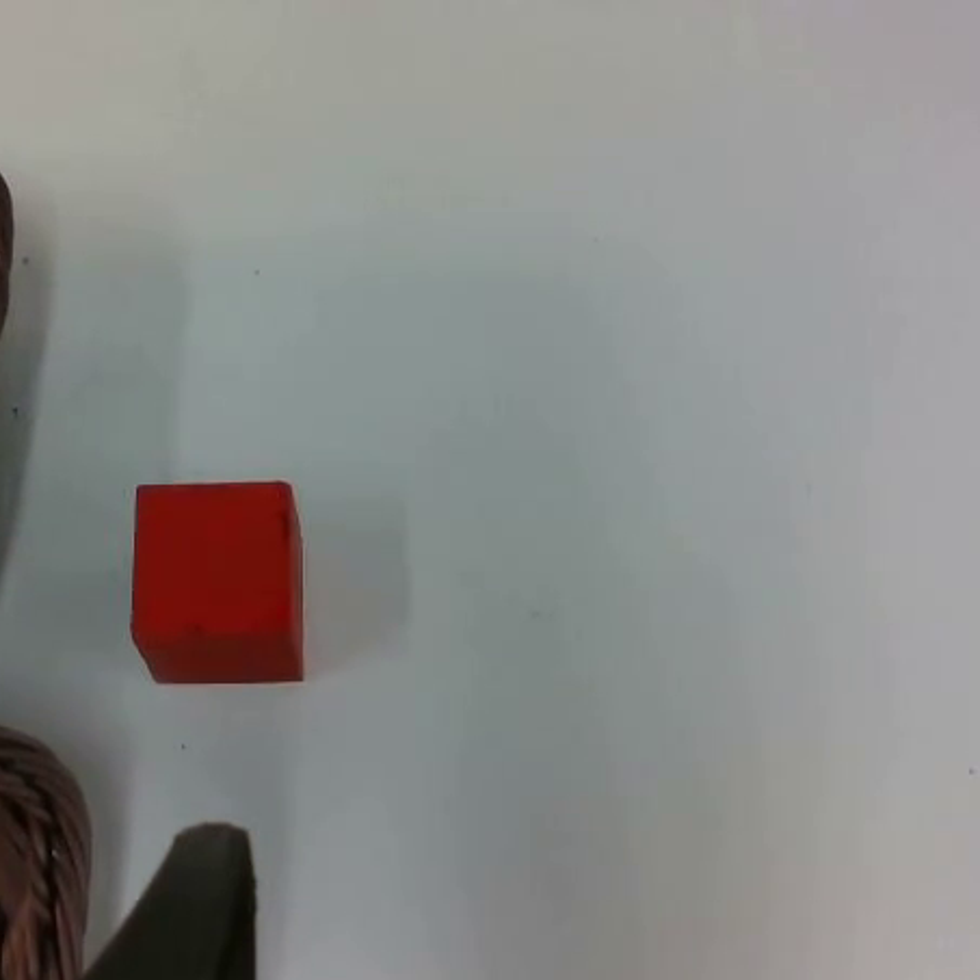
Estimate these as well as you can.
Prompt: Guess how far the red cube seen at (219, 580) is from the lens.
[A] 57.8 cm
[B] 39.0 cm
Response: B

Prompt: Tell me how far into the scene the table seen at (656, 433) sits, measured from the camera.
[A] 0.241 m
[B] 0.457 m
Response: B

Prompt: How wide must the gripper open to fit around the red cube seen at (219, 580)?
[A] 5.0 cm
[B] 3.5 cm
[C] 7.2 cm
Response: A

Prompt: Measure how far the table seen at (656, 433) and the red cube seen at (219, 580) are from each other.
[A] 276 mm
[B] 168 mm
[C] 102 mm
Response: B

